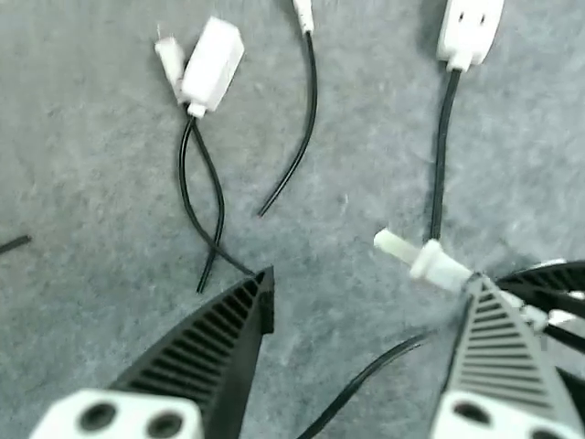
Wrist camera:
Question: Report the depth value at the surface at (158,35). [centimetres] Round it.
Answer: The depth is 29 cm.

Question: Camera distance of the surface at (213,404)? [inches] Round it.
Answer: Maybe 3 in.

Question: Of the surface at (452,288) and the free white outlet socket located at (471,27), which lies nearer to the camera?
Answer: The surface at (452,288).

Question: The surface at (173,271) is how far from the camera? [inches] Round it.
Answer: It's roughly 10 in from the lens.

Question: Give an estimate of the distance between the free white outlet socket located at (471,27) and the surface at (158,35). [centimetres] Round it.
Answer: Roughly 20 cm.

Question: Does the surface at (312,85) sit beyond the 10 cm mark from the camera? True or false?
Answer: True

